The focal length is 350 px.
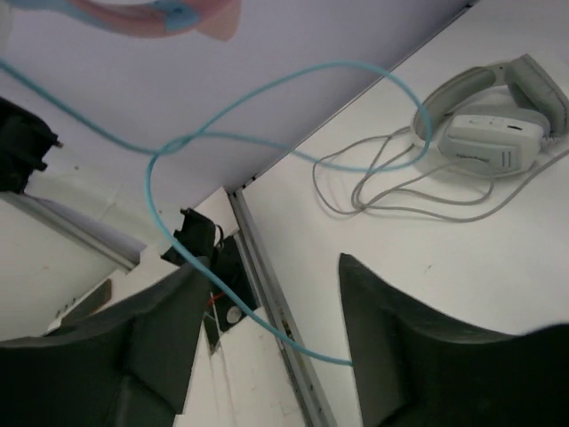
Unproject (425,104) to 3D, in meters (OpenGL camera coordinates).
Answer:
(0.216, 0.173, -0.542)

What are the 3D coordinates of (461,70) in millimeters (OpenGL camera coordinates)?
(310, 256, -614)

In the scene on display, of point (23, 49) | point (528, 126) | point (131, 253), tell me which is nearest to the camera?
point (528, 126)

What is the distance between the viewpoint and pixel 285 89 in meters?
0.764

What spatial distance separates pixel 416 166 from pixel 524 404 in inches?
21.20

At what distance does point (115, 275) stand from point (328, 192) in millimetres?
601

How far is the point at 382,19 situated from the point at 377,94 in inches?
6.91

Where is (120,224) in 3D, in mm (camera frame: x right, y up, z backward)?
(-227, -12, -479)

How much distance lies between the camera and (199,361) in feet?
1.800

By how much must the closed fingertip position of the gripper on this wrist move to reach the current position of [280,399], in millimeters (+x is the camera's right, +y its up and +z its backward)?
(-2, -208, -282)

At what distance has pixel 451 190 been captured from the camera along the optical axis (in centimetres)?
47.7

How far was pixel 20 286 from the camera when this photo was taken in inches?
33.82

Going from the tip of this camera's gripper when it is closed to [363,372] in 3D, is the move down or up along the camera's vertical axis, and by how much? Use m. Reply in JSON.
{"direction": "down", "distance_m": 0.027}

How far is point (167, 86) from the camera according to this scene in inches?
27.25

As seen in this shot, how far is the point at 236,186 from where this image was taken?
0.855 meters

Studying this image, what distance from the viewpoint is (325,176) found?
65.1 cm

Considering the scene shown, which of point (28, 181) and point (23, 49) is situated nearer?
point (28, 181)

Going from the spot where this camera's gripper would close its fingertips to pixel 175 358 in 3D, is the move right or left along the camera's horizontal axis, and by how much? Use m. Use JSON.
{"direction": "left", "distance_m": 0.027}

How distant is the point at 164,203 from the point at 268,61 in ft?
1.285

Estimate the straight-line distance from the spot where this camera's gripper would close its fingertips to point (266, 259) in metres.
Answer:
0.463

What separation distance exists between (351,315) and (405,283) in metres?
0.342

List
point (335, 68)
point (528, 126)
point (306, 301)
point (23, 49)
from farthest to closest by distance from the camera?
point (335, 68)
point (23, 49)
point (306, 301)
point (528, 126)

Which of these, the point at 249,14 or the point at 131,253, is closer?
the point at 249,14

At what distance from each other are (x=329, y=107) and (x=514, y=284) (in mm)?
572

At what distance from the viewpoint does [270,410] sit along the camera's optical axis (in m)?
0.430

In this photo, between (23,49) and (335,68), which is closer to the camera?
(23,49)

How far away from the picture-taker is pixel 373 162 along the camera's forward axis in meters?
0.597
